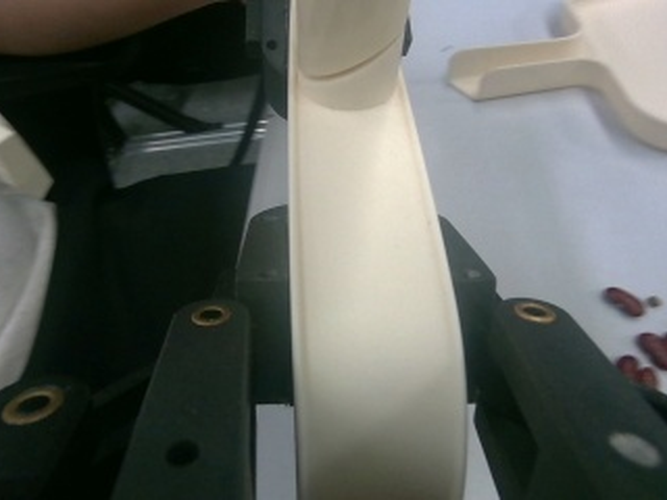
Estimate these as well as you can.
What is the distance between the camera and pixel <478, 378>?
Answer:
8.0 cm
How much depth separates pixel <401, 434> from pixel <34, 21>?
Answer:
21.7 cm
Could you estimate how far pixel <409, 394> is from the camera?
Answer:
6.9 cm
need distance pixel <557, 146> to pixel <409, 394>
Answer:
23.8 cm
